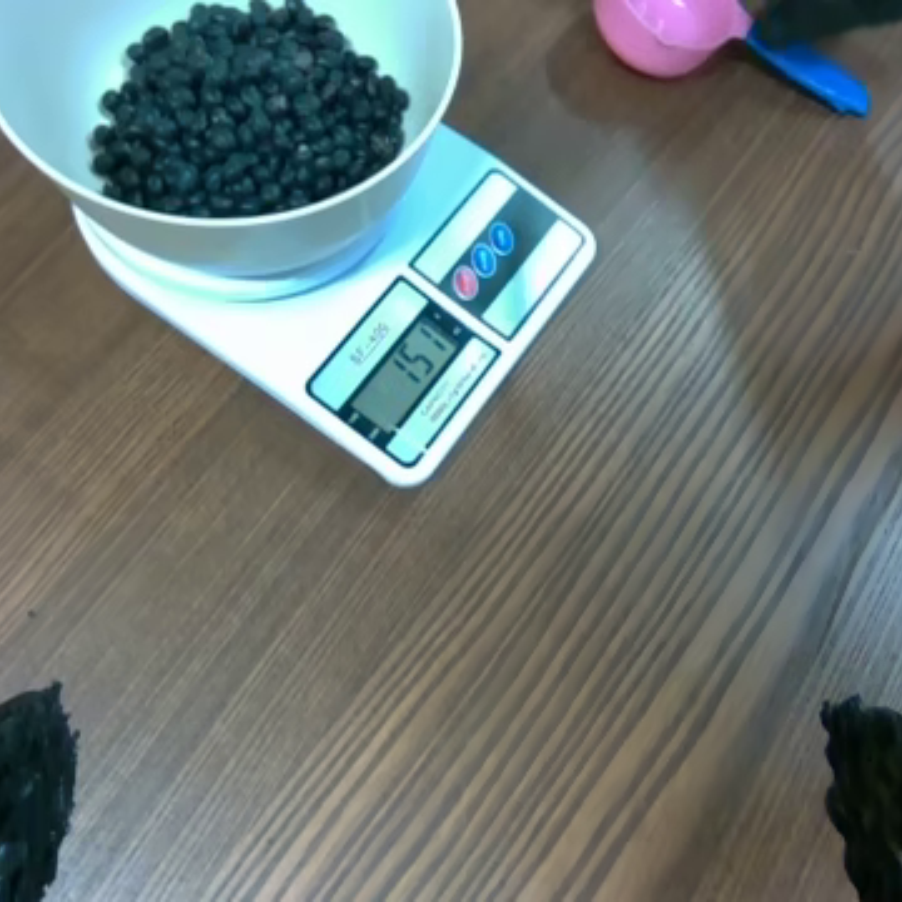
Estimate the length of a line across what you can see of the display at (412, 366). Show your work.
Real size ~ 4.9 cm
Edges: (370, 419), (441, 330)
Apparent size = sqrt((441 - 370)**2 + (419 - 330)**2) = 114 px
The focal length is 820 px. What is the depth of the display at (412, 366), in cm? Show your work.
Depth = focal length * real size / apparent size = 820 * 4.9 / 114 = 35.2 cm
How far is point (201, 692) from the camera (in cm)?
30.8
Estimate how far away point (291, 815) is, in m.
0.299
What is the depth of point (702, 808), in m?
0.317
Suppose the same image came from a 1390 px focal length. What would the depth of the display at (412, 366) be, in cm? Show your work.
Depth = focal length * real size / apparent size = 1390 * 4.9 / 114 = 59.7 cm
